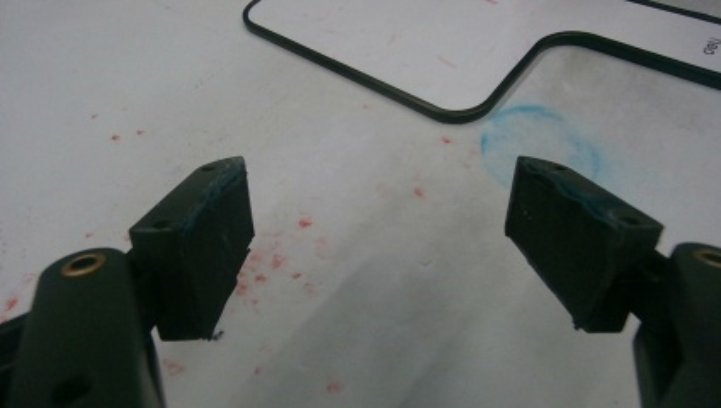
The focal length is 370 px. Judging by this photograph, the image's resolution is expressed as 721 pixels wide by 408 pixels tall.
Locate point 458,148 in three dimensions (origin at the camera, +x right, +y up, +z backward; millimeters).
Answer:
(41, 23, -154)

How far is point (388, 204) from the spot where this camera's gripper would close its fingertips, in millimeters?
36

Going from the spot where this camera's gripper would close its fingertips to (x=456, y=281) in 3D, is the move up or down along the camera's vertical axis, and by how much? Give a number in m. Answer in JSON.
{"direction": "down", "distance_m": 0.031}

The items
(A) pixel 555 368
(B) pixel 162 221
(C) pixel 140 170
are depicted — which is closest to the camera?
(B) pixel 162 221

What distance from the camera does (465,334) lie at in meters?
0.115

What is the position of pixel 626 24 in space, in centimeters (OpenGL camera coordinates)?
(13.0, 8.8, -17.9)

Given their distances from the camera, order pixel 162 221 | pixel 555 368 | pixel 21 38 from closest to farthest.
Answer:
pixel 162 221 < pixel 555 368 < pixel 21 38

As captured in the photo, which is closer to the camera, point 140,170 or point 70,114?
point 140,170

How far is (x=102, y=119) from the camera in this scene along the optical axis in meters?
0.185

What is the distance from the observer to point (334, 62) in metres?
0.186

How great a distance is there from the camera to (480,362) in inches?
4.35

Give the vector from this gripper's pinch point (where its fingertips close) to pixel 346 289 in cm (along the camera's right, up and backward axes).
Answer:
(-1.0, -3.4, -1.9)

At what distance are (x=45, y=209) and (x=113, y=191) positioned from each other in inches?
1.15

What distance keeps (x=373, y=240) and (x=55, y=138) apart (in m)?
0.169

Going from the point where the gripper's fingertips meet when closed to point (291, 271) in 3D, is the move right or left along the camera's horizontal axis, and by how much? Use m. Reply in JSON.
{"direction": "left", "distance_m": 0.029}

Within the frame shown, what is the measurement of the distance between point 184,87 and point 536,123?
173mm

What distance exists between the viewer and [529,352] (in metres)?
0.111

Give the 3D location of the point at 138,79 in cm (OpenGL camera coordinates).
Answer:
(-12.1, 6.8, -20.0)

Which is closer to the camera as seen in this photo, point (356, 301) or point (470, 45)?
point (356, 301)

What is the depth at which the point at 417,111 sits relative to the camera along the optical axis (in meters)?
0.167

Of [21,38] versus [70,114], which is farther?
[21,38]

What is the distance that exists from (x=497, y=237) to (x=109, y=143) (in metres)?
0.179

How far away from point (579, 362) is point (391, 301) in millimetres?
58

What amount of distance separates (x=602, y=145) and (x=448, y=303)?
0.306 ft

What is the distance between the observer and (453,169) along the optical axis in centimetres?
14.9

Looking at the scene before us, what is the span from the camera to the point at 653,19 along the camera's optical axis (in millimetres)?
179

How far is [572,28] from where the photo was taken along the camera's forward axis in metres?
0.181
